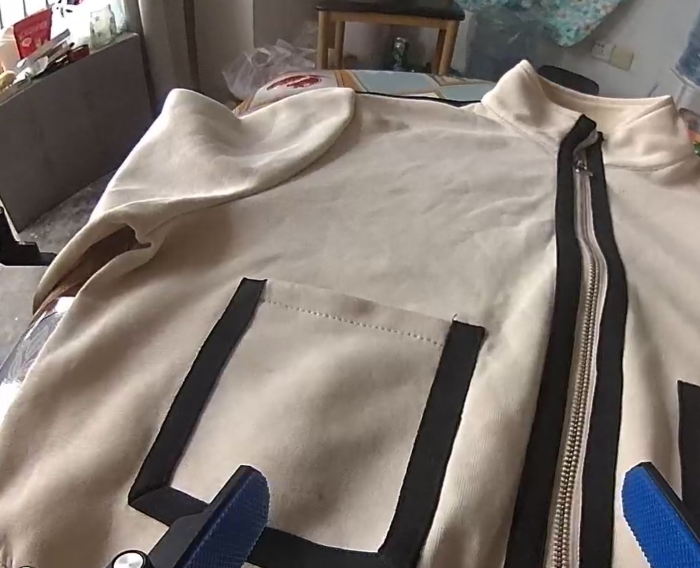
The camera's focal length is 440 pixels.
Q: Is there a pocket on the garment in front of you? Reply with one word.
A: Yes
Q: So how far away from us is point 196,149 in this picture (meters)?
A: 0.287
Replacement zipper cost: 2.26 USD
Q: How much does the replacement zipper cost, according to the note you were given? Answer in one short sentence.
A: The replacement zipper costs 2.26 USD.
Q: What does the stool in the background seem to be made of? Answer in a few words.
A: Wood, with a dark seat
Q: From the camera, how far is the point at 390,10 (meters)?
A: 1.043
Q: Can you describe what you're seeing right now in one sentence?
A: A cream jacket with black trim and a front zipper is spread out in front of my blue-padded gripper, with a wooden stool and some household clutter in the background.
